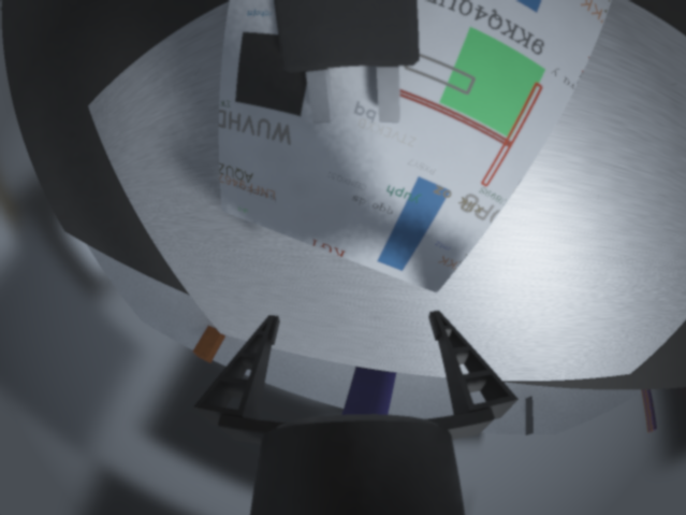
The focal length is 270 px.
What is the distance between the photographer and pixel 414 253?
0.118 metres

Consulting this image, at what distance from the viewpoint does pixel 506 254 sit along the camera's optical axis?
0.415 feet

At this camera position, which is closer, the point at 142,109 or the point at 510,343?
the point at 142,109

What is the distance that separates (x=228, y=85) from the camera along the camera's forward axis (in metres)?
0.084

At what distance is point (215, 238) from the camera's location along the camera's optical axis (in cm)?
18.6

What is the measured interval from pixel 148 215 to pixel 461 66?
25.0cm

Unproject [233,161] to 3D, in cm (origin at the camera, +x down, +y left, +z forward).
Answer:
(-4.4, 5.0, 11.0)

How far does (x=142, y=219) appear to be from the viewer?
202 mm

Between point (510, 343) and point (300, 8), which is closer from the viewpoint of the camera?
point (300, 8)

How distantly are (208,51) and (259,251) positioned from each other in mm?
132

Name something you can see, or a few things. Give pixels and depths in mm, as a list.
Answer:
- charger (349, 44): 56 mm
- book (414, 165): 90 mm

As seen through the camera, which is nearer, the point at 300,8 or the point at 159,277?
the point at 300,8

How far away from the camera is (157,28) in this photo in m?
0.082

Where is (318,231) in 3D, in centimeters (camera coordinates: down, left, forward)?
(-1.2, 1.2, 12.5)

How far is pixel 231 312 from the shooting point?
0.266 metres

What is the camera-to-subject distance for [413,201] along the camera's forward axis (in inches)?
3.97

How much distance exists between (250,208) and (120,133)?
0.463 ft

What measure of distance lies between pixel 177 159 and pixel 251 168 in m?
0.078
